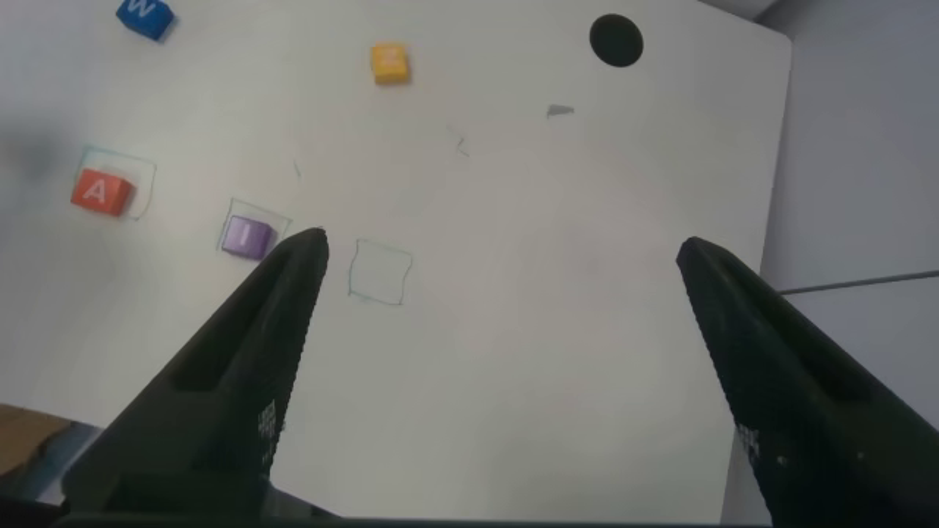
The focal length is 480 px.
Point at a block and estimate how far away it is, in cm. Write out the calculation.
Location: (103, 189)
Edge pixels: (97, 210), (107, 174)
Apparent size = √((107 - 97)² + (210 - 174)²) = 37 px
Actual size ≈ 2.9 cm
Depth = focal length × actual size / apparent size = 480 × 2.9 / 37 = 37.6 cm
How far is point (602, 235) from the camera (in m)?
0.453
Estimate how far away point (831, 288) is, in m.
0.421
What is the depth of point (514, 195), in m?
0.445
